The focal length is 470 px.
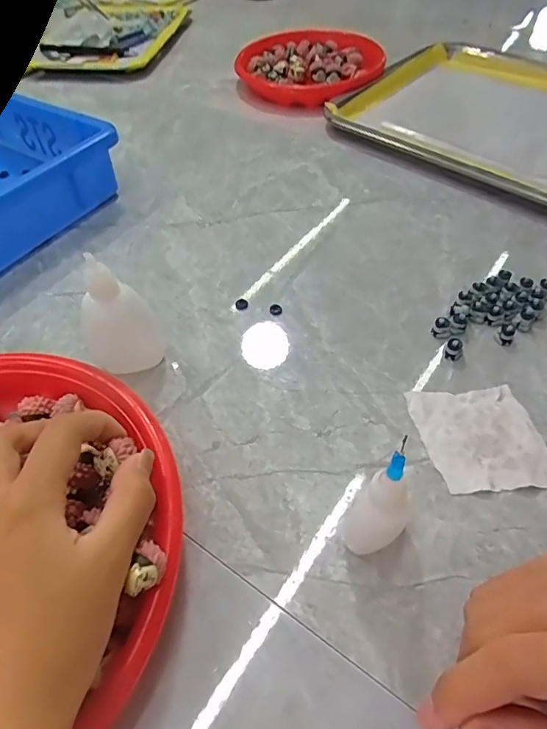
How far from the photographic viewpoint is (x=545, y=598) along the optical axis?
0.584 ft

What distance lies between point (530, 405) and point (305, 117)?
1.335ft

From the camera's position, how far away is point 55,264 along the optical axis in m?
0.392

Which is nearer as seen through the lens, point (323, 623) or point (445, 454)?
point (323, 623)

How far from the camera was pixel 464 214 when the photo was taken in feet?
1.352

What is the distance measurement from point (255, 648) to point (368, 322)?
0.704 feet

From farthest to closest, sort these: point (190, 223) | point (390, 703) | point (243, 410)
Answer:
point (190, 223), point (243, 410), point (390, 703)

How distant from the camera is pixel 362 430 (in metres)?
0.285

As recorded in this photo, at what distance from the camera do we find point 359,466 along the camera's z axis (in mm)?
270

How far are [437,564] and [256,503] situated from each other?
9.7 centimetres

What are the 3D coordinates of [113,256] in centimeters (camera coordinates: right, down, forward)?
(-13.5, -9.1, 39.9)

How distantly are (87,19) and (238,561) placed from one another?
80.4 centimetres

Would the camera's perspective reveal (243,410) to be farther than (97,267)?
Yes

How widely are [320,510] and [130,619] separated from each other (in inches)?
4.17

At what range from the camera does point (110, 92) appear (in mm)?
600

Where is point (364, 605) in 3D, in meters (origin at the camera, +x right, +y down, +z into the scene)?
(0.043, 0.115, 0.226)

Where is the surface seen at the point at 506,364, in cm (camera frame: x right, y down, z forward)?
(15.3, 0.0, 31.0)

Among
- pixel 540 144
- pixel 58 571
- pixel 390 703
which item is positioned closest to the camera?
pixel 58 571

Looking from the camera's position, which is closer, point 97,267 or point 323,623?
point 323,623

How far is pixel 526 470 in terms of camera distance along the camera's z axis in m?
0.259

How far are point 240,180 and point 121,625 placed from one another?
1.278ft

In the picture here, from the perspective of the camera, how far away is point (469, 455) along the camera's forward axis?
26.8cm

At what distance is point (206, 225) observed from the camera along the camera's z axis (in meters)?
0.417
